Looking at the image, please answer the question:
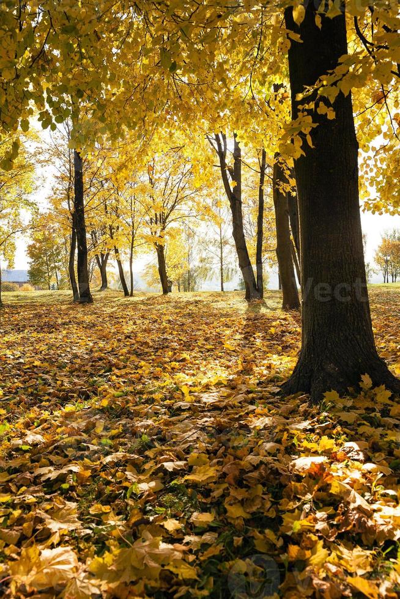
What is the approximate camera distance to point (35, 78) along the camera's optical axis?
127 inches

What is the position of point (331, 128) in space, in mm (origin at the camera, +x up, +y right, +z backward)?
(1626, 1243, -3291)

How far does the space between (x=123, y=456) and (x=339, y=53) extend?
4.13m

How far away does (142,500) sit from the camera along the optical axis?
2.13 meters

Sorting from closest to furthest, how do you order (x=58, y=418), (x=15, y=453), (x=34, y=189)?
(x=15, y=453), (x=58, y=418), (x=34, y=189)

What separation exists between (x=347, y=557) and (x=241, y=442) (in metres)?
1.14

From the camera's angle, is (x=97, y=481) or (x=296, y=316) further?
(x=296, y=316)

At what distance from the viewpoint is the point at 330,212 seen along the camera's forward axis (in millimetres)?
3348

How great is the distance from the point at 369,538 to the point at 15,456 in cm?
252

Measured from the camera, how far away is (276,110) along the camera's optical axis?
19.3ft

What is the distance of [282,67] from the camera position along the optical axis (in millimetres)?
5047

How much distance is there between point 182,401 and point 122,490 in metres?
1.44

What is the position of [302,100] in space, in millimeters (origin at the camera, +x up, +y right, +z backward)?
(2133, 1098, -3721)

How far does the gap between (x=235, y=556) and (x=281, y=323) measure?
6.92m

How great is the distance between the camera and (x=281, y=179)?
1098 cm

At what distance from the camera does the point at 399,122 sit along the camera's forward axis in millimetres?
5594

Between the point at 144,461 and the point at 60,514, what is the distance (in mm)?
699

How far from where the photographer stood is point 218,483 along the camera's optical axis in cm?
225

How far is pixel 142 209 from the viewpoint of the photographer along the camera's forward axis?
63.9ft

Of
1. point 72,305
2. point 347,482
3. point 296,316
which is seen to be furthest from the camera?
point 72,305

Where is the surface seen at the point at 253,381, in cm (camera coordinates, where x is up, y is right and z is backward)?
(-98, 64, -415)

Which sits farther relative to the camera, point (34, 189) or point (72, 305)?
point (34, 189)

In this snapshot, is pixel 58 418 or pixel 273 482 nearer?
pixel 273 482
